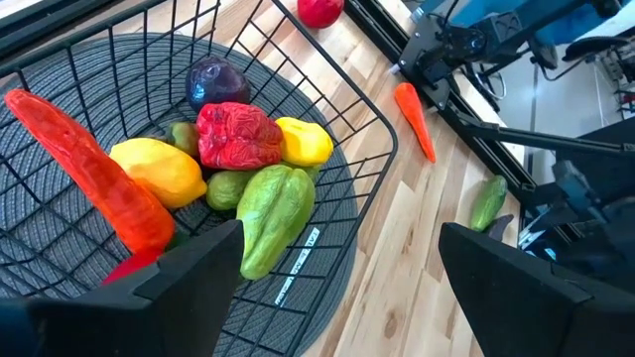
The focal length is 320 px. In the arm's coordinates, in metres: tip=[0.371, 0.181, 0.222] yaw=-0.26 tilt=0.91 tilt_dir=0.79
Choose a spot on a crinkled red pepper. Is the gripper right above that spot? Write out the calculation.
Crinkled red pepper: at (236, 136)
Where the gripper would land: (192, 288)
Error right in the image ≈ -0.002 m
Error up in the image ≈ 0.115 m
Image right, in the arm's axes = (cos(yaw), sin(yaw)) = (cos(-0.26), sin(-0.26)) = (0.966, -0.257)
Image up, in the arm's axes = (-sin(yaw), cos(yaw)) = (0.257, 0.966)
Move = error right × image right + error up × image up = -0.002 × (0.966, -0.257) + 0.115 × (0.257, 0.966) = (0.028, 0.112) m
Goal = tip + move = (0.371, 0.181) + (0.028, 0.112) = (0.399, 0.293) m
Distance to move = √(0.028² + 0.112²) = 0.115 m
Lined up (within 0.02 m)? 0.115 ≥ 0.02, so no
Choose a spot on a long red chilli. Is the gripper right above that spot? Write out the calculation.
Long red chilli: at (94, 169)
Where the gripper would land: (192, 288)
Error right in the image ≈ -0.090 m
Error up in the image ≈ 0.064 m
Image right, in the arm's axes = (cos(yaw), sin(yaw)) = (cos(-0.26), sin(-0.26)) = (0.966, -0.257)
Image up, in the arm's axes = (-sin(yaw), cos(yaw)) = (0.257, 0.966)
Move = error right × image right + error up × image up = -0.090 × (0.966, -0.257) + 0.064 × (0.257, 0.966) = (-0.070, 0.085) m
Goal = tip + move = (0.371, 0.181) + (-0.070, 0.085) = (0.301, 0.266) m
Distance to move = √((-0.070)² + 0.085²) = 0.110 m
Lined up (within 0.02 m)? 0.110 ≥ 0.02, so no
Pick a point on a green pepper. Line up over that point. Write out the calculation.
Green pepper: at (273, 212)
Where the gripper would land: (192, 288)
Error right in the image ≈ 0.035 m
Error up in the image ≈ 0.054 m
Image right, in the arm's axes = (cos(yaw), sin(yaw)) = (cos(-0.26), sin(-0.26)) = (0.966, -0.257)
Image up, in the arm's axes = (-sin(yaw), cos(yaw)) = (0.257, 0.966)
Move = error right × image right + error up × image up = 0.035 × (0.966, -0.257) + 0.054 × (0.257, 0.966) = (0.048, 0.043) m
Goal = tip + move = (0.371, 0.181) + (0.048, 0.043) = (0.419, 0.224) m
Distance to move = √(0.048² + 0.043²) = 0.064 m
Lined up before the move (within 0.02 m)? 0.064 ≥ 0.02, so no
